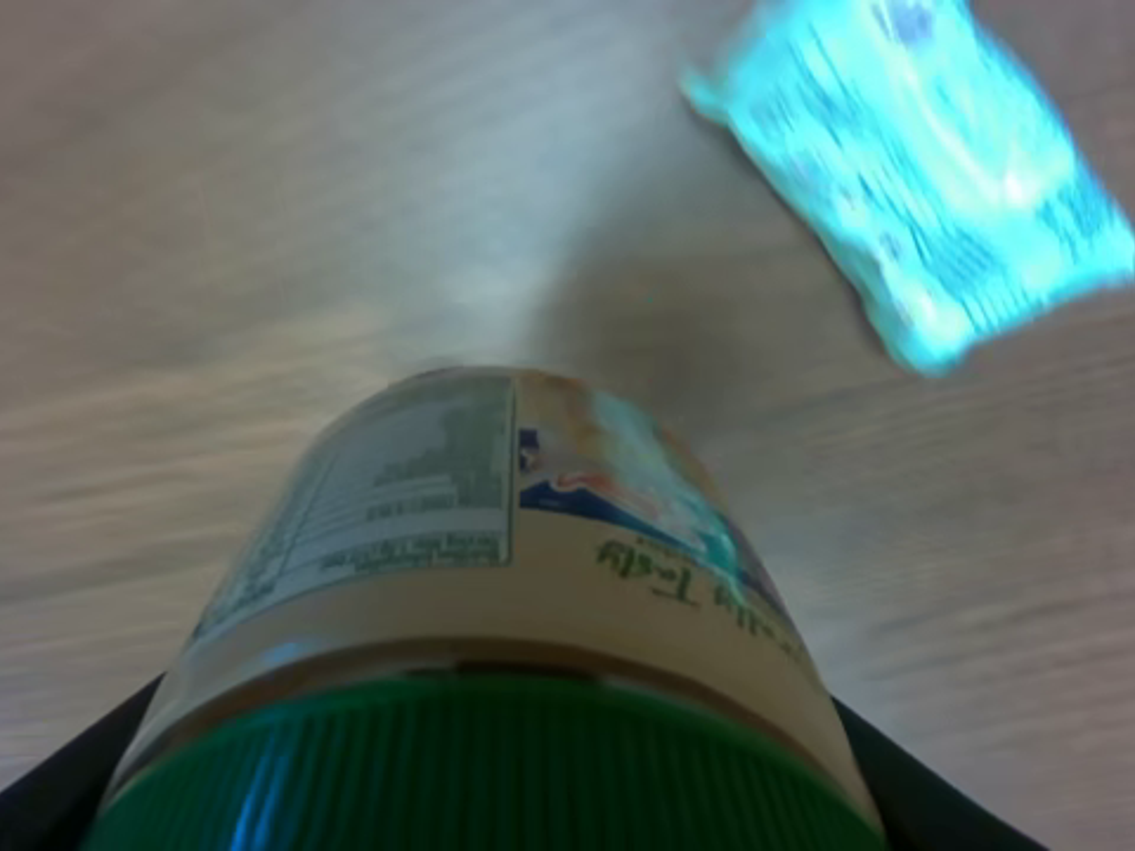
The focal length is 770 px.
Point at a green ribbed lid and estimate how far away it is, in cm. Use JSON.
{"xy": [471, 759], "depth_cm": 5.0}
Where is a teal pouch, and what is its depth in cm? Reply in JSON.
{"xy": [887, 114], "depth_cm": 22.4}
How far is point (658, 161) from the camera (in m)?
0.254
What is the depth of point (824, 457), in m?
0.274
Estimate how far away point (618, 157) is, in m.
0.255
